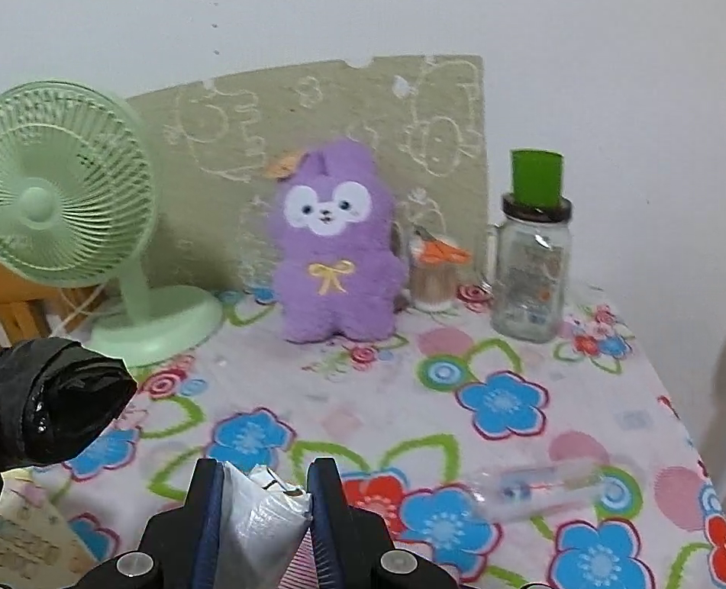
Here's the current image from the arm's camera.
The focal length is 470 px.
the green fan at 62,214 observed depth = 35 cm.
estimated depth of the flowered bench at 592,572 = 24 cm.
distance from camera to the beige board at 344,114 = 52 cm.
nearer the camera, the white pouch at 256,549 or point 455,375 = The white pouch at 256,549.
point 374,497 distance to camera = 31 cm.
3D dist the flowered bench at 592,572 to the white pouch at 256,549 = 25 cm.
